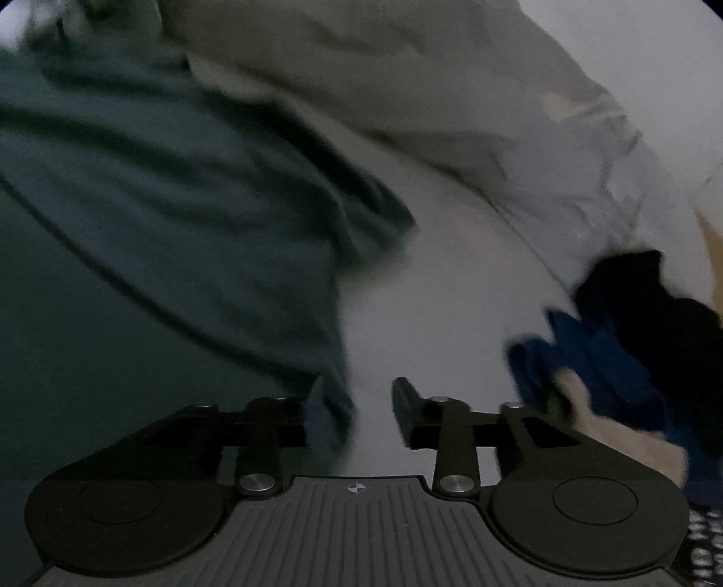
Prompt: Using depth, how far is the surface at [75, 225] from the surface at [599, 346]?
Response: about 48.2 cm

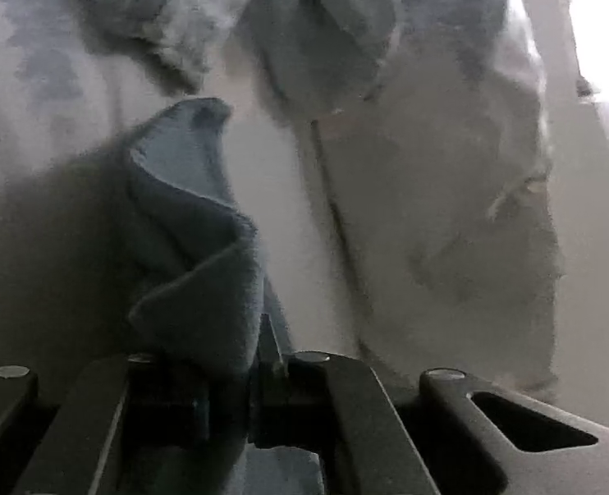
Prompt: Using depth, how far is the surface at [508, 127] from the surface at [108, 7]?
Response: about 58.0 cm

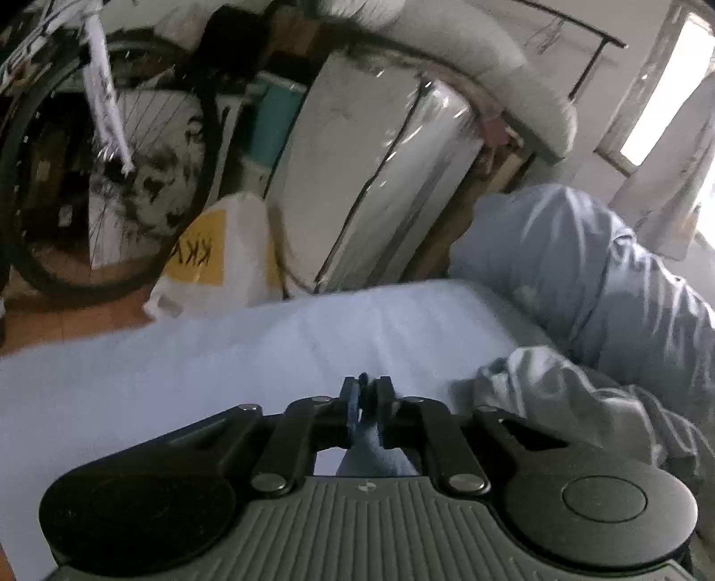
Prompt: Using depth, how far is the surface at [513, 266] from the surface at [288, 195]?
Response: about 54.5 cm

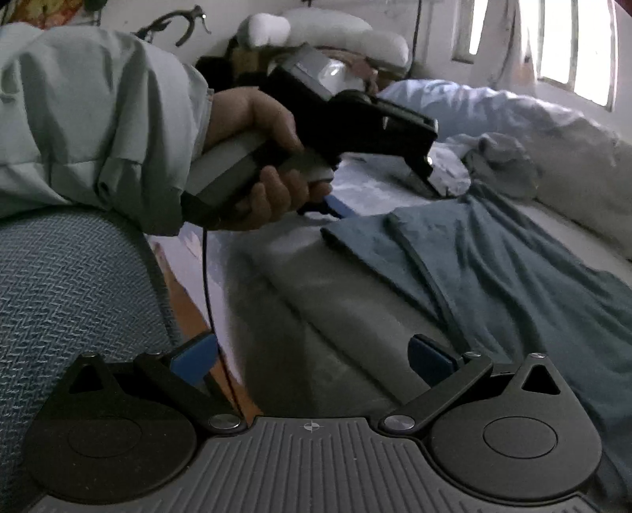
Prompt: Using depth, how far is the surface at [459, 188] from the surface at [406, 89]?
Response: about 66.0 cm

